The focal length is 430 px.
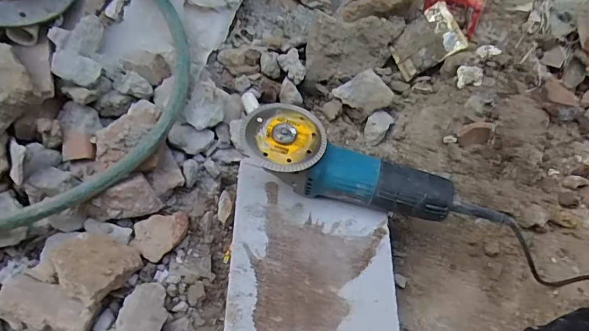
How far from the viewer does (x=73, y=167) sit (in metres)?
0.560

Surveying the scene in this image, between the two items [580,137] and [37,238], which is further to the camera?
[580,137]

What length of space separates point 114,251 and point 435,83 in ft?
1.798

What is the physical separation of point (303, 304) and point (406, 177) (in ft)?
0.651

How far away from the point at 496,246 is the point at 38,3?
701 millimetres

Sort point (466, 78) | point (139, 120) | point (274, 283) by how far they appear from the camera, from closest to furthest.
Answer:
point (274, 283) → point (139, 120) → point (466, 78)

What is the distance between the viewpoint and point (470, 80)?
26.04 inches

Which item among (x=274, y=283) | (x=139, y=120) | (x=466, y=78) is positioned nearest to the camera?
(x=274, y=283)

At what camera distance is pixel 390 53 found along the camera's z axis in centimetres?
71.8

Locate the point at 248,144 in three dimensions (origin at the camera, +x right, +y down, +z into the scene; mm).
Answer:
(-50, -23, 500)

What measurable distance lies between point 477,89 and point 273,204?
14.80 inches

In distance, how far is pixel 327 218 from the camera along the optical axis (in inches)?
21.71

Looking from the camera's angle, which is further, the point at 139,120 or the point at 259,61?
the point at 259,61

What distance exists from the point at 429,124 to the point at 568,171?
0.798ft

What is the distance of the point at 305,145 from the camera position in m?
0.510

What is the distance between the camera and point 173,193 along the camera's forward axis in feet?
1.956

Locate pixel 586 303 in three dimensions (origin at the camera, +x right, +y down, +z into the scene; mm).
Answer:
(418, 196, 558)

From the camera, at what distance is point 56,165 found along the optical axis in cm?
55.8

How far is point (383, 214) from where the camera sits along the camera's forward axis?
551mm

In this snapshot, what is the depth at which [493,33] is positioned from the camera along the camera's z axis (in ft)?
2.296

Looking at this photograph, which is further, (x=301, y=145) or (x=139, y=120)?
(x=139, y=120)

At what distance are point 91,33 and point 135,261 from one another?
0.301 metres

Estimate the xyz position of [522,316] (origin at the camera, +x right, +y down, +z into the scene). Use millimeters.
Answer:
(321, 213, 556)
